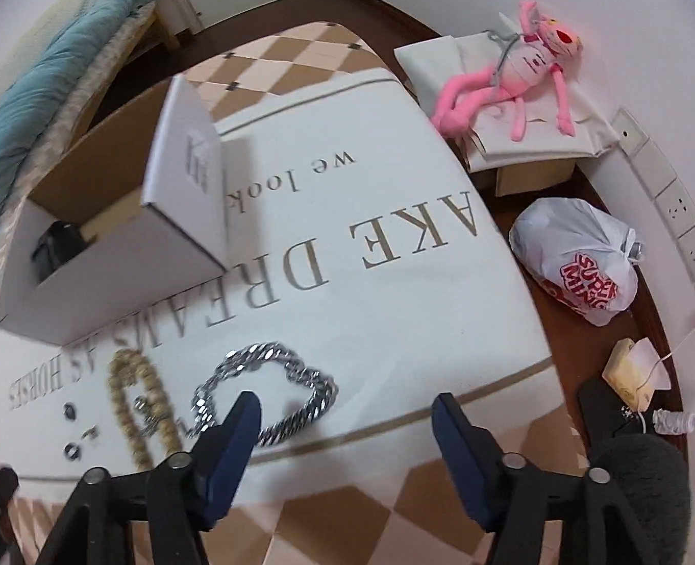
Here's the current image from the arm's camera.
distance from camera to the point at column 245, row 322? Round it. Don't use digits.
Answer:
six inches
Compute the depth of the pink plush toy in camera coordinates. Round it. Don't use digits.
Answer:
nineteen inches
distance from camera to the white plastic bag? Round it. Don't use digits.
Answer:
seventeen inches
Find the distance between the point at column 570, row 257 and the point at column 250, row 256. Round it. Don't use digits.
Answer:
twenty inches
